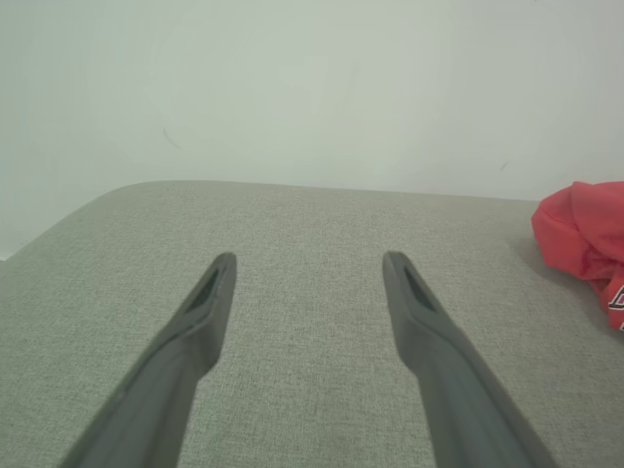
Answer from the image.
What's the as-the-crow-flies distance from pixel (187,234) to pixel (404,219)? I need it in centimetres. Format: JSON
Answer: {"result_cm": 23.1}
Is pixel (137,41) in excess of 34 centimeters from the lens? Format: JSON
Answer: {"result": true}
what's the gap in depth from pixel (404,219) to pixel (200,15)
I need it in centimetres. Format: JSON
Answer: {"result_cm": 16.6}
